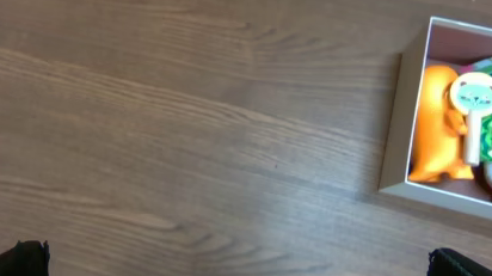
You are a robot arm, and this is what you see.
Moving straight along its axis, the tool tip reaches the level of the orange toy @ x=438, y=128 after 12.2 in.
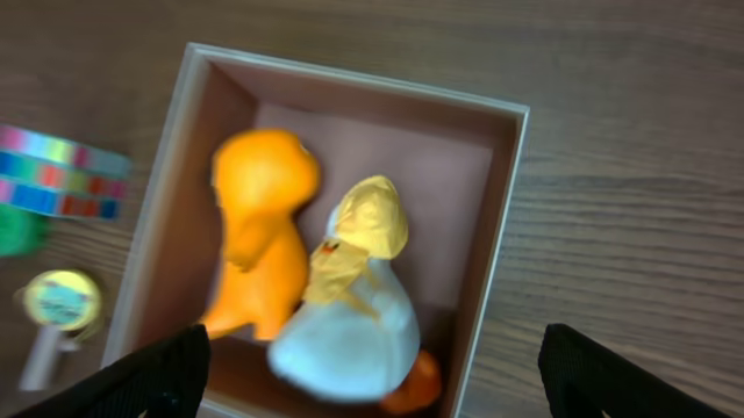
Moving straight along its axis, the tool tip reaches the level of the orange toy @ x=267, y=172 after 6.1 in.
